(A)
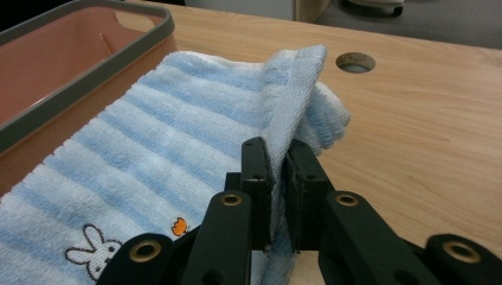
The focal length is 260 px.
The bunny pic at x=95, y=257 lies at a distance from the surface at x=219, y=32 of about 40 cm.
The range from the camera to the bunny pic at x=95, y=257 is 11 cm.
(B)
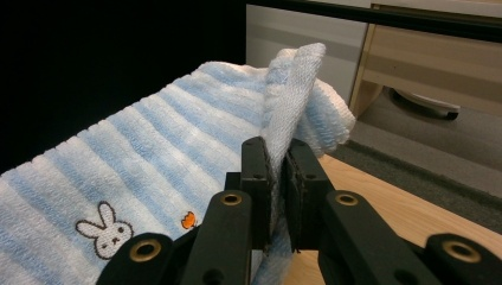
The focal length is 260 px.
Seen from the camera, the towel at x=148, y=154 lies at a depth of 15 cm.
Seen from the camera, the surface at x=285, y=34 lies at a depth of 135 cm.
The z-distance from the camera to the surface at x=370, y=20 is 82 cm.
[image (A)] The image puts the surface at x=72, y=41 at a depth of 37 cm.
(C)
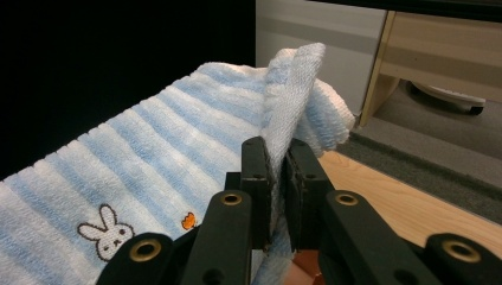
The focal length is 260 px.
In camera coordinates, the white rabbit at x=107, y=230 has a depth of 12 cm.
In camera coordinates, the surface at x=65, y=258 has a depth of 10 cm.
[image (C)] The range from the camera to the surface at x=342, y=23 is 116 cm.
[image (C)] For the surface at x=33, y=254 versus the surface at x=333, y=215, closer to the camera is the surface at x=333, y=215.
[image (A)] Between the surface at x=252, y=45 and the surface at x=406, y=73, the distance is 21 cm.
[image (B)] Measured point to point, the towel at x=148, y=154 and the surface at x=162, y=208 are 4 cm apart.
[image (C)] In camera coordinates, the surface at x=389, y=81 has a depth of 145 cm.
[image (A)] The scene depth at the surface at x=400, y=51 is 34 cm.
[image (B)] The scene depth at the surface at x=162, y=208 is 13 cm.
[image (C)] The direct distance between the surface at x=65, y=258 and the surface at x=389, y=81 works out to 165 cm.
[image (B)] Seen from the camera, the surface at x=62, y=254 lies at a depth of 10 cm.
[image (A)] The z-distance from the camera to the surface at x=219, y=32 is 43 cm.
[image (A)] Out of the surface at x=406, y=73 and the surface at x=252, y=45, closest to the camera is the surface at x=406, y=73.
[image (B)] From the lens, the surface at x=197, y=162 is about 15 cm away.
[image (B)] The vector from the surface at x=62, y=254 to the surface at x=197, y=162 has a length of 7 cm.
